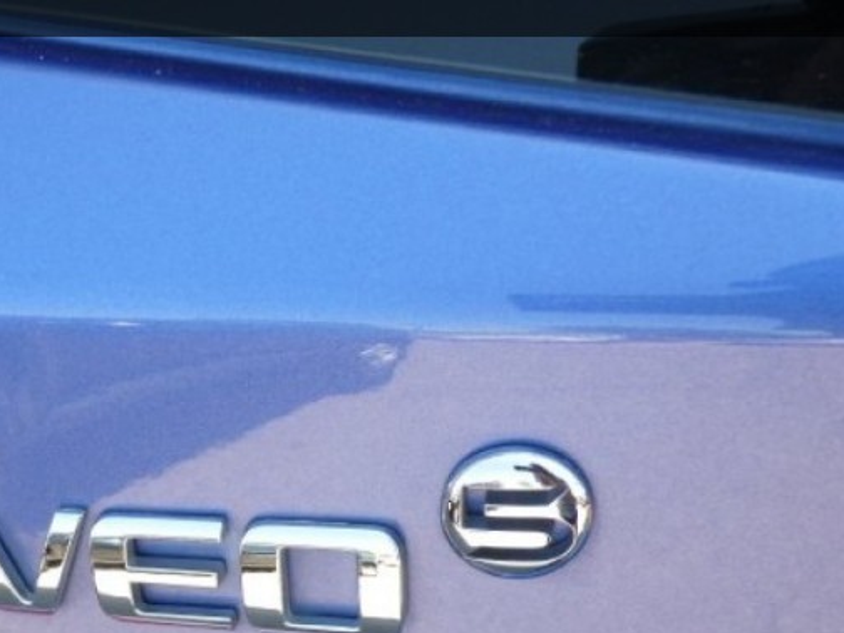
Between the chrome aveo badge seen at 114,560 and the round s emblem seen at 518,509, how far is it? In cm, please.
11.2cm.

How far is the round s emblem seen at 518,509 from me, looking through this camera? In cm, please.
74.1cm.

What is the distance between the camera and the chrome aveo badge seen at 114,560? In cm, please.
77.1cm.

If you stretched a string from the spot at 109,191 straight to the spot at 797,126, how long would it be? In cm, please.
18.7cm.

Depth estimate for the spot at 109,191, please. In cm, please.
75.9cm.

